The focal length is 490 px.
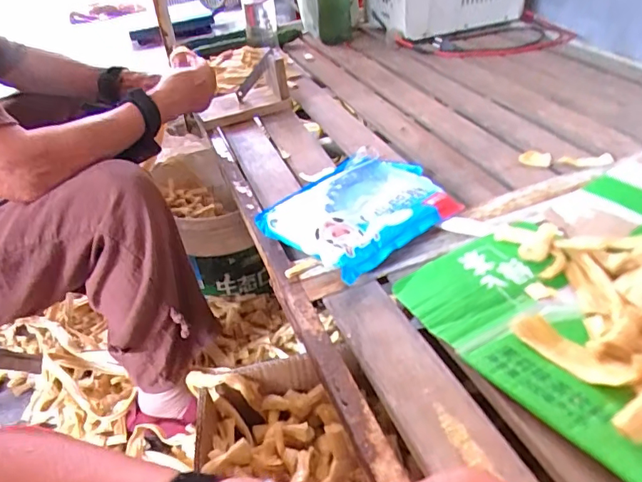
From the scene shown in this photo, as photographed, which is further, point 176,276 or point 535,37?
point 535,37

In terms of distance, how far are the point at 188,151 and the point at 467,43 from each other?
0.59 metres

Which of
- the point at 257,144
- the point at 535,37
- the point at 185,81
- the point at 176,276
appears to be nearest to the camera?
the point at 176,276

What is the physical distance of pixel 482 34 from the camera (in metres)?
1.01

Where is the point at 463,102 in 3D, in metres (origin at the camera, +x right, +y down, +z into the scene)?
(0.226, -0.219, 0.778)

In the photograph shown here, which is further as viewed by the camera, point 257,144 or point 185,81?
point 257,144

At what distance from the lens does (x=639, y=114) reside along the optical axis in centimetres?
71.0

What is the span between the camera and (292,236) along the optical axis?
0.54m

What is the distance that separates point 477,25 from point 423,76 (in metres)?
0.26

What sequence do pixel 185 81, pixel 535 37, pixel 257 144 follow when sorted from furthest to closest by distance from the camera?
pixel 535 37 → pixel 257 144 → pixel 185 81

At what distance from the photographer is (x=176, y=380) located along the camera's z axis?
2.305 ft

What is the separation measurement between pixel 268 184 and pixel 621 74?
2.050 feet

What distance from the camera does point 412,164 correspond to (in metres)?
0.62

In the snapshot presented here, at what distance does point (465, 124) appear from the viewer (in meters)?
0.74

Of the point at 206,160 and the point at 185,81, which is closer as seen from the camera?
the point at 185,81

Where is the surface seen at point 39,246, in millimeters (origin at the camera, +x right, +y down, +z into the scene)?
(-304, 6, 529)

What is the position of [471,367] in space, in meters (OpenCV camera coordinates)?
(0.116, 0.098, 0.378)

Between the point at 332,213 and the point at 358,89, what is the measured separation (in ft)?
1.34

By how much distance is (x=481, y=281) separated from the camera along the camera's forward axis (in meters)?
0.45

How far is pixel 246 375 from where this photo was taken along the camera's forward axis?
0.53 m

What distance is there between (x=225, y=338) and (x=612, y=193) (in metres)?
0.59

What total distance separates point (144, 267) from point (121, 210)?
8.7cm

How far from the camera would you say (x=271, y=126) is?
30.73 inches
